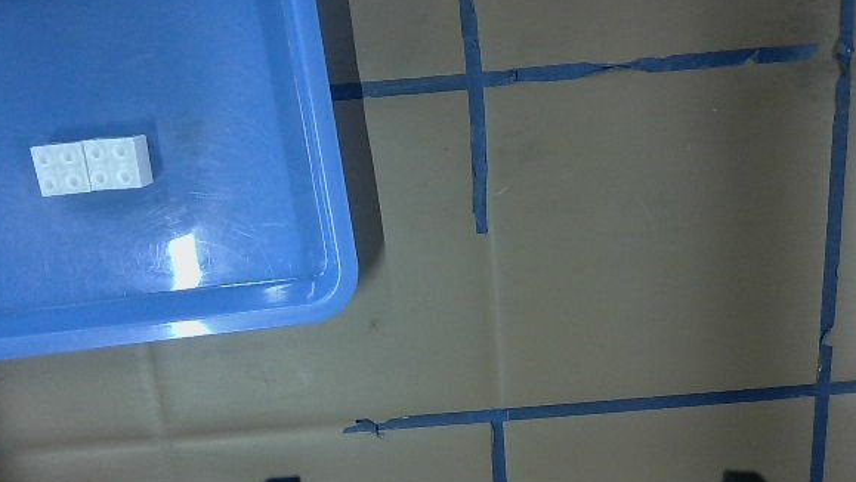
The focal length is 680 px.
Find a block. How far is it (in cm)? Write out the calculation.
Position in the image: (58, 163)
Edge pixels: (36, 172), (86, 166)
Size in the image = sqrt((86 - 36)**2 + (172 - 166)**2) = 50 px
Real size ~ 3.3 cm
Depth = focal length * real size / size in the image = 680 * 3.3 / 50 = 44.9 cm
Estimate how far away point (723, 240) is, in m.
0.47
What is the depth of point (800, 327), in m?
0.49
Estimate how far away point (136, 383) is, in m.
0.49
